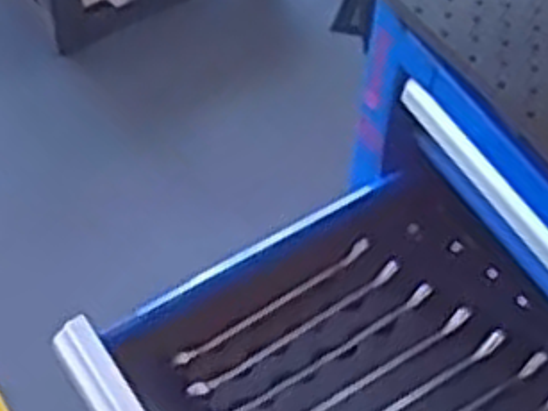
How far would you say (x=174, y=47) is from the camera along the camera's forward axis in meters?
2.001

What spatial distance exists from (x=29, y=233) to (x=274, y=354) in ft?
3.822

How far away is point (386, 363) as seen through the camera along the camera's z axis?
0.749 metres

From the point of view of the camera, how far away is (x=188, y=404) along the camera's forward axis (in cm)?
72.7

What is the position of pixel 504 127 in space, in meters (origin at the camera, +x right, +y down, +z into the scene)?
(0.123, -0.041, 0.645)

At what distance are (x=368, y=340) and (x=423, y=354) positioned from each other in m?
0.035

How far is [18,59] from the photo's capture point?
1.945 meters

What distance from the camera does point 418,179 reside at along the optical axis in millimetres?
829

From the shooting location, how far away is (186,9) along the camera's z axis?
6.576ft

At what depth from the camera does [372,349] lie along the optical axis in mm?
755

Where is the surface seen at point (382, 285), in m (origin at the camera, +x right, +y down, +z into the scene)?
(0.070, 0.051, 0.774)

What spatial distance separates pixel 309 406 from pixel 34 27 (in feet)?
4.415

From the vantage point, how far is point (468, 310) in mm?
762

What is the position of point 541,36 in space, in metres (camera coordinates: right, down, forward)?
(0.146, -0.092, 0.656)

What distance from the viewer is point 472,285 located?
778mm

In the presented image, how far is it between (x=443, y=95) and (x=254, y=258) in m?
0.170
